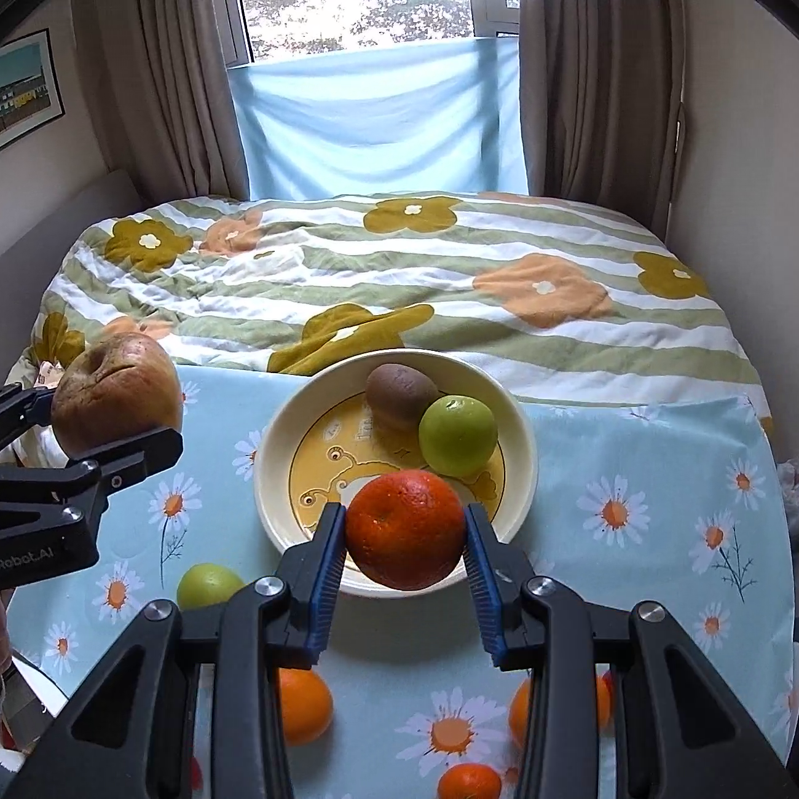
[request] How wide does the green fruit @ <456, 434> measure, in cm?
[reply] 5.3
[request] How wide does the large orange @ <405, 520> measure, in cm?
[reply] 3.4
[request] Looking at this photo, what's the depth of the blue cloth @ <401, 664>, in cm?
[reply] 20.0
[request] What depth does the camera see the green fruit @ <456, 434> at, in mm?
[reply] 240
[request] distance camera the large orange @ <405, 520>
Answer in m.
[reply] 0.098
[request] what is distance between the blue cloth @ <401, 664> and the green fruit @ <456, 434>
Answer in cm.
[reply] 15.3
